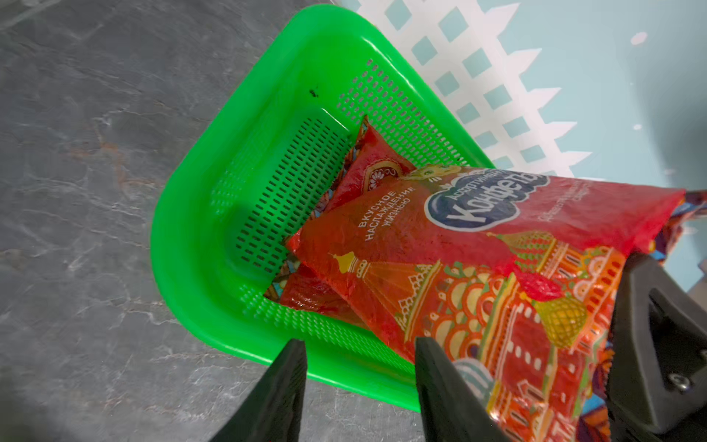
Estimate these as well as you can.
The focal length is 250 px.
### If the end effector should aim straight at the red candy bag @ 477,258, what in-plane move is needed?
6.9 cm to the right, then 0.3 cm up

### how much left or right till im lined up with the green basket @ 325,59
3.0 cm to the left

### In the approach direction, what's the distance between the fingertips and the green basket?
~21.5 cm

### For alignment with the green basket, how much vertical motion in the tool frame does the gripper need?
10.6 cm up

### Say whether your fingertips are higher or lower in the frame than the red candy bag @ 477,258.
lower

